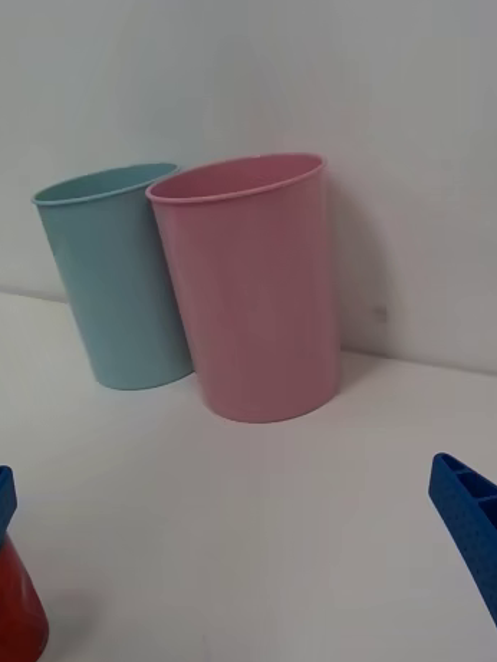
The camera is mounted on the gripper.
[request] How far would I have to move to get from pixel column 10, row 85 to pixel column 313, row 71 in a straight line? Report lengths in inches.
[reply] Approx. 19.1 inches
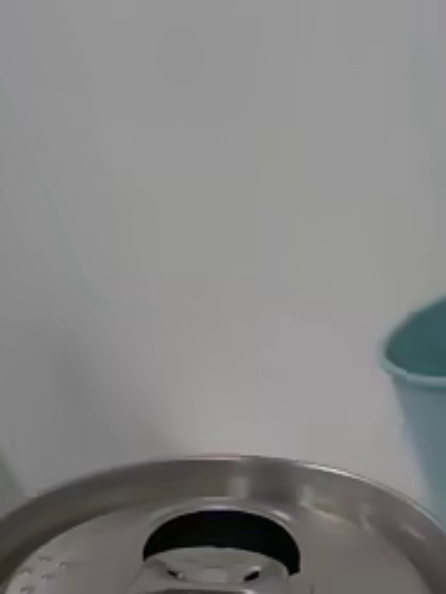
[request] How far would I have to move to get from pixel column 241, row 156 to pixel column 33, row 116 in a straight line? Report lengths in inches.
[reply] Approx. 13.6 inches
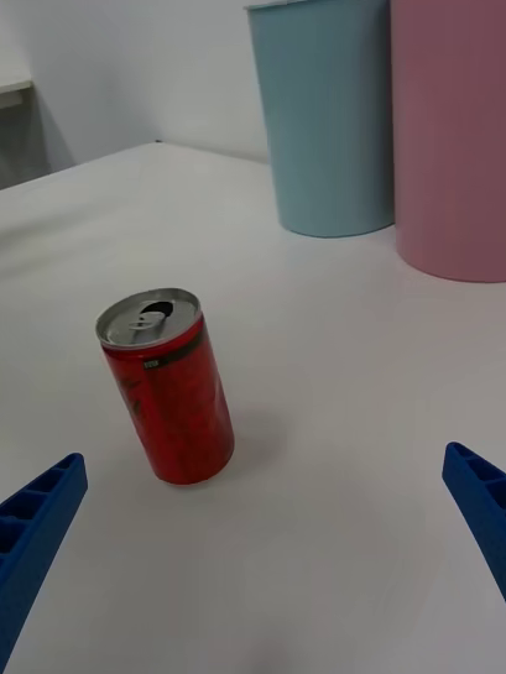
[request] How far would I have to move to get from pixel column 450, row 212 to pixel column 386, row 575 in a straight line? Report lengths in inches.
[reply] Approx. 11.3 inches
